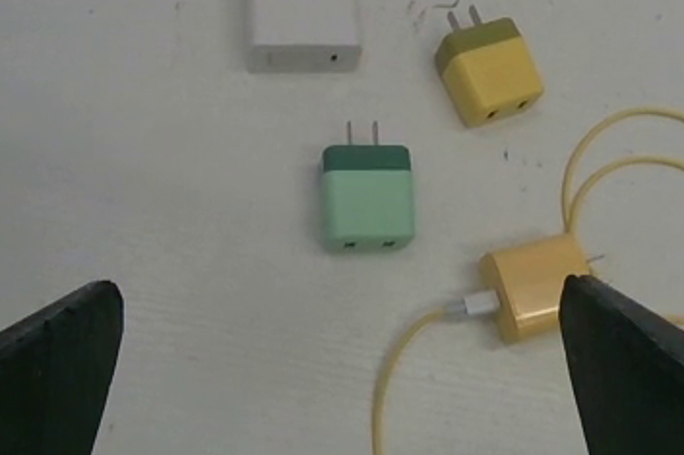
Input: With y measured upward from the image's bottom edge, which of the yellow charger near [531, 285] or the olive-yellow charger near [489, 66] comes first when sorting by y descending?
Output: The olive-yellow charger.
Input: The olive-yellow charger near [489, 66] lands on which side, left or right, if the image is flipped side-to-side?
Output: Left.
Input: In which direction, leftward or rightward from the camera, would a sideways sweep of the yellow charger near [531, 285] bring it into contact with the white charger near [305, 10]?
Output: Leftward.
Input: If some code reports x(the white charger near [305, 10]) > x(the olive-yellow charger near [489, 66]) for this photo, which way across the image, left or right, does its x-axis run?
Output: Left.
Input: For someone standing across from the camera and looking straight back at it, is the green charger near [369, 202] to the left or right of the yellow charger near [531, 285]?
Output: Right.
